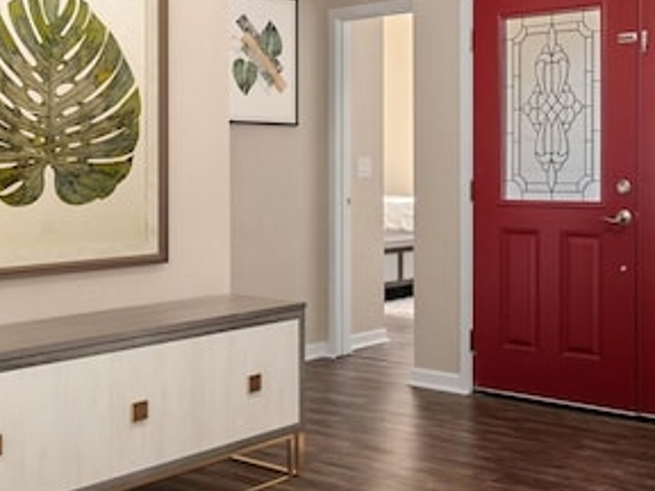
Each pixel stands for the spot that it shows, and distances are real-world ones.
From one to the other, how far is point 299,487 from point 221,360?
557mm

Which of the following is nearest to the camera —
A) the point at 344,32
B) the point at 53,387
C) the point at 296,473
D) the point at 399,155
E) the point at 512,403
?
the point at 53,387

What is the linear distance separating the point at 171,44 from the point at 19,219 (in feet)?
2.94

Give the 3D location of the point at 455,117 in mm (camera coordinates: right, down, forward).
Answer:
(643, -645, 4849)

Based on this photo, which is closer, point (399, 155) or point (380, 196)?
point (380, 196)

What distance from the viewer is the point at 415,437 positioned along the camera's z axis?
4.18 metres

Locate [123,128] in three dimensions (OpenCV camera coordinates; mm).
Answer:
(-720, -425, 3645)

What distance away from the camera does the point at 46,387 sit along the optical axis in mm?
2996

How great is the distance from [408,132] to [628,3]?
5.79 m

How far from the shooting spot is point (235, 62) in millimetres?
5417

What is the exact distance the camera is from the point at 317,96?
590 centimetres

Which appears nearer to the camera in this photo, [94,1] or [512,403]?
[94,1]

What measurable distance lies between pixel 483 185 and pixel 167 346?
2.04 m

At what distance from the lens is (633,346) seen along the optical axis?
427 centimetres

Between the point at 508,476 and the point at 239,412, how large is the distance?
39.6 inches

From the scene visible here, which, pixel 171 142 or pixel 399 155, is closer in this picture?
pixel 171 142

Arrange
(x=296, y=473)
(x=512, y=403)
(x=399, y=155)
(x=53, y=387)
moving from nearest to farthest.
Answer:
(x=53, y=387)
(x=296, y=473)
(x=512, y=403)
(x=399, y=155)

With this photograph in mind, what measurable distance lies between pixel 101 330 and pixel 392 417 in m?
1.72

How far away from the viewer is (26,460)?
296 cm

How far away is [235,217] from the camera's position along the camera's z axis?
5553mm

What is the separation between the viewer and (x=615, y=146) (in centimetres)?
425

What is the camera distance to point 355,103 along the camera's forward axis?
20.1 ft

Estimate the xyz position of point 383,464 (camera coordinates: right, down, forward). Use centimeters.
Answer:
(22, 84, 382)
